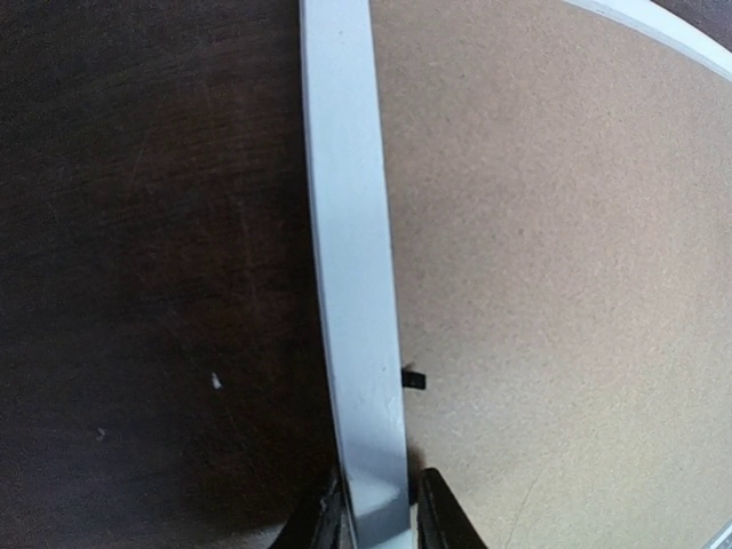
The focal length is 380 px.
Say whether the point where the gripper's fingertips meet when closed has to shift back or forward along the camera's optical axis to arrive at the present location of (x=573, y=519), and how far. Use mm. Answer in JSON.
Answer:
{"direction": "forward", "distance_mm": 23}

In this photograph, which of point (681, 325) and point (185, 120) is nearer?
point (185, 120)

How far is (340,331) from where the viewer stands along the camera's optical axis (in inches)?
3.46

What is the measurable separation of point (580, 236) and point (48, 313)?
0.494ft

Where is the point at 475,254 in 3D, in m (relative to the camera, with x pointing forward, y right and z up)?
(0.097, 0.026, 0.008)

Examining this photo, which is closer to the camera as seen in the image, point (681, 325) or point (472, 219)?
point (472, 219)

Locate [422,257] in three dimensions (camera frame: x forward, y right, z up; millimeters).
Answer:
(94, 12, 7)

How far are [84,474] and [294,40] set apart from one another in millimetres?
134

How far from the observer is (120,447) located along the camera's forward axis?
83 millimetres

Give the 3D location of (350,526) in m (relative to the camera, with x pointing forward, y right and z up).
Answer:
(0.094, -0.007, -0.068)

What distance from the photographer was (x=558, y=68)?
0.323 ft

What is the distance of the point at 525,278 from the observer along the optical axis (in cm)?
10.0

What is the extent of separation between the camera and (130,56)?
0.074 m

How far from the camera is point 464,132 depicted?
0.094 meters

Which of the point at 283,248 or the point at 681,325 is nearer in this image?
the point at 283,248

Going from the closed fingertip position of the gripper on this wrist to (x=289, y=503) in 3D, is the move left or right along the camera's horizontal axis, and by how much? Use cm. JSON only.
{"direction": "left", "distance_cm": 2.5}

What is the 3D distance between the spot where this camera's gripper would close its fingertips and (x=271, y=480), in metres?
0.030

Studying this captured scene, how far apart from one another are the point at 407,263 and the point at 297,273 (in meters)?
0.027

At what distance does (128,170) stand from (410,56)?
0.077 meters

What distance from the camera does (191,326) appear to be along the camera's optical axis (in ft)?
0.281

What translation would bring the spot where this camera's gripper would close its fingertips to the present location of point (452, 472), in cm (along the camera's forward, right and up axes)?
(0.8, 2.1, -0.1)

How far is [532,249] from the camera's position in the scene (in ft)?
0.329

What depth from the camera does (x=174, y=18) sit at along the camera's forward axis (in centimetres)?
7.6

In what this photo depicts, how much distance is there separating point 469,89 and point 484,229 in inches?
1.52
